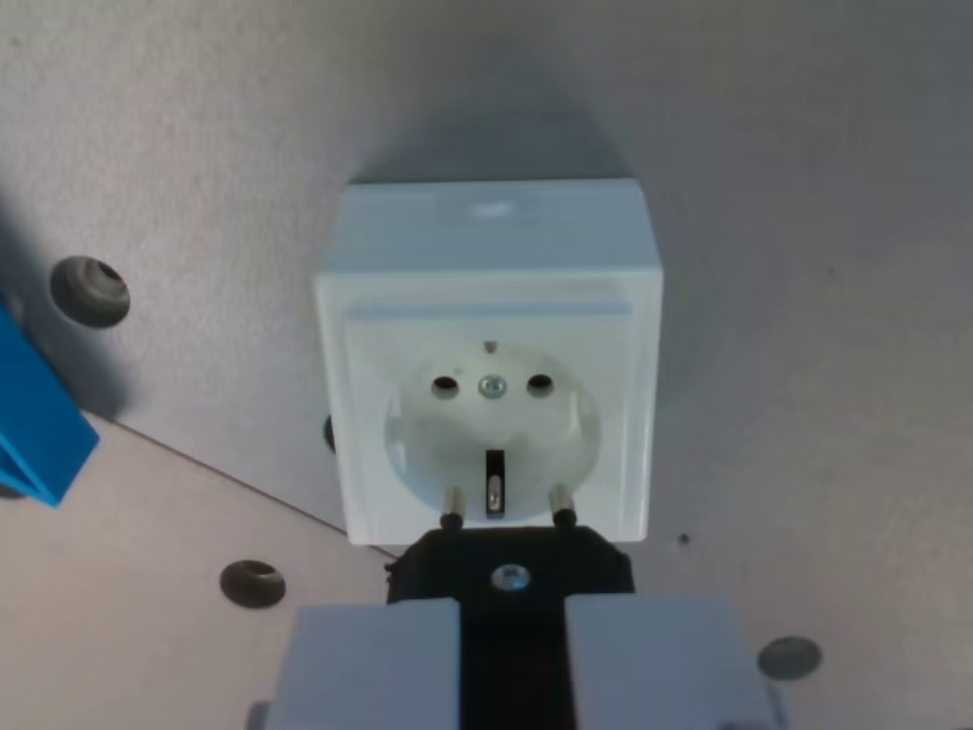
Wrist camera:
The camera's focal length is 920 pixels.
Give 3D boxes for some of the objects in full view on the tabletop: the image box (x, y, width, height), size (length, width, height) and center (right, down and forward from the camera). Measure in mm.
- white power socket: [315, 179, 348, 365], [59, 59, 47], [1, -3, 186] mm

